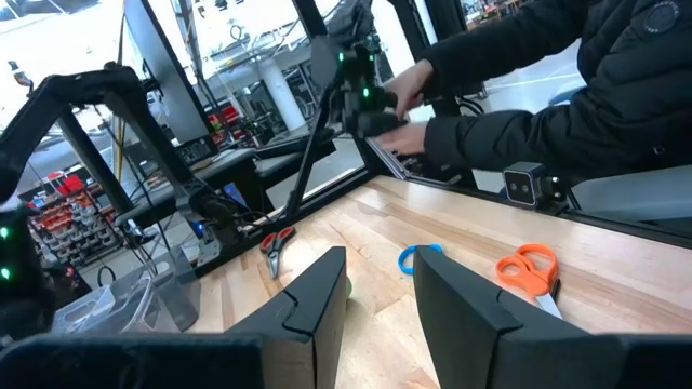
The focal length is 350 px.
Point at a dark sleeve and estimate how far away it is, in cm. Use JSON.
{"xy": [505, 44], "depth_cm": 49.7}
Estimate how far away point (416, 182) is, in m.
0.67
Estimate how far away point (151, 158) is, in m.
0.67
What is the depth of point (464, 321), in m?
0.07
